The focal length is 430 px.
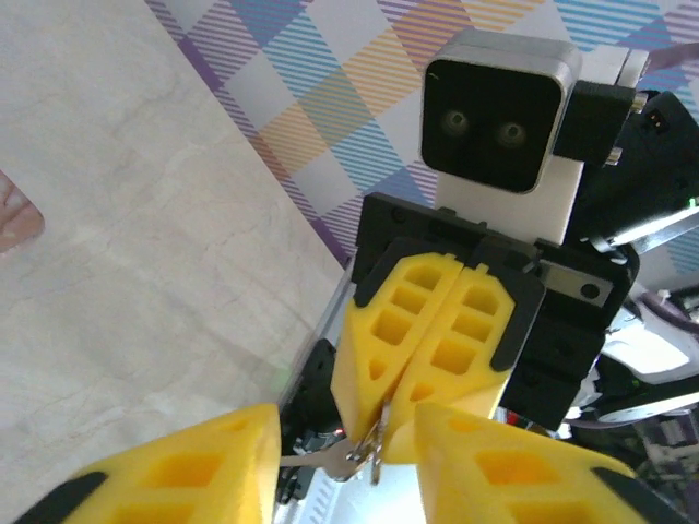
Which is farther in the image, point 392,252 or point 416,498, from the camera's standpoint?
point 416,498

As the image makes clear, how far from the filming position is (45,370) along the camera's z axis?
0.319 metres

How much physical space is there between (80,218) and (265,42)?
1.293 feet

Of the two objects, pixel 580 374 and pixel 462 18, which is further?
pixel 462 18

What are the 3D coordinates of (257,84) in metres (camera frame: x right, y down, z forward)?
(-0.134, -0.278, 0.663)

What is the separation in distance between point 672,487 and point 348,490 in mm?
3751

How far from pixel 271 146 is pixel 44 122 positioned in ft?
1.173

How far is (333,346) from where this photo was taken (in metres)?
0.597

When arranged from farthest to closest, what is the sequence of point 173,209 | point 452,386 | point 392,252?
point 173,209, point 392,252, point 452,386

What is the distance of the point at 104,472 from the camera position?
0.063 meters

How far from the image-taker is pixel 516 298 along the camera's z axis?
0.130m

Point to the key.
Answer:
[329,460]

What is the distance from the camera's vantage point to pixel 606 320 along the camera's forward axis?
6.08 inches

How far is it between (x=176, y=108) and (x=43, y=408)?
0.389 metres

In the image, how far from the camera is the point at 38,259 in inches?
13.65

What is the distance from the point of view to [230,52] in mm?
650

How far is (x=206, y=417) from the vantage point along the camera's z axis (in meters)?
0.411

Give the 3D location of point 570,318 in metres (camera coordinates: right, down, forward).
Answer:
(0.085, 0.021, 0.160)
